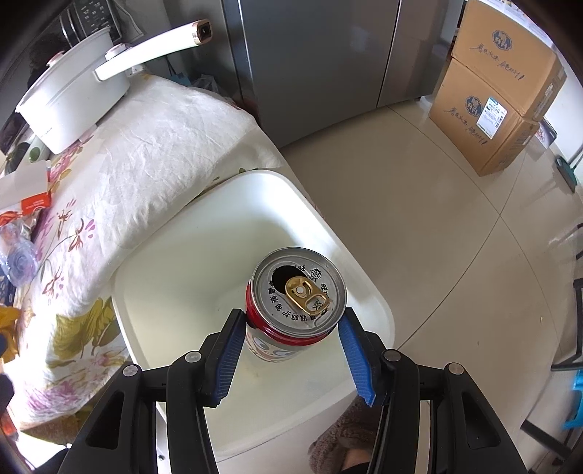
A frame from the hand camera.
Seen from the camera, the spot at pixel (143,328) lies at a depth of 7.5 inches.
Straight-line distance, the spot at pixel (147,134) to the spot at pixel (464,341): 27.3 inches.
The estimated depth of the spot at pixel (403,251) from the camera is 18.0 inches.
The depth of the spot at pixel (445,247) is 18.1 inches.
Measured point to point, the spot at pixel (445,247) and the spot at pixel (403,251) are 5.0 inches apart.
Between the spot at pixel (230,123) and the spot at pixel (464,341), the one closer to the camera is the spot at pixel (230,123).
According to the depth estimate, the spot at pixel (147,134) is 7.5 inches from the camera.
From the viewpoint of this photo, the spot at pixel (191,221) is 8.0 inches away.
